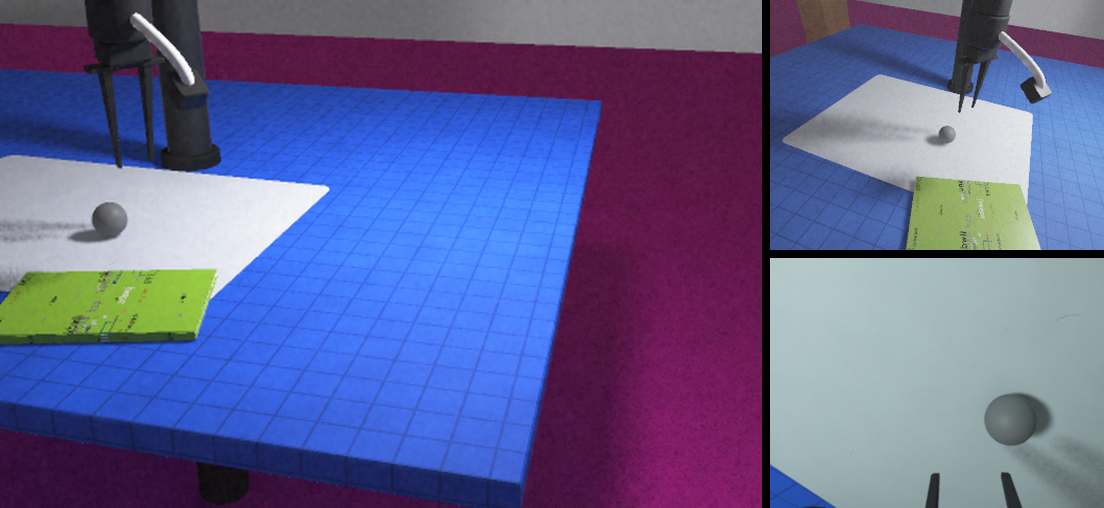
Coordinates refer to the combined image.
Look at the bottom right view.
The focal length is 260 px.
**please estimate depth for the point at 1084,439**
It's about 0.250 m away.

**What's the camera-distance offset of the point at 1066,488 beyond the ball at pixel 1010,419?**
0.097 m, approximately.

**Which of the point at 1004,462 and the point at 1013,360 is at the greater distance from the camera?**
My answer is the point at 1004,462.

**Range to the point at 1047,480?**
0.285 m or so.

**Report the point-to-point distance between the ball at pixel 1010,419 and the point at 1004,462.**
~0.097 m

**how much deeper in the frame is the point at 910,453 than the point at 853,358**
Estimated 0.054 m.

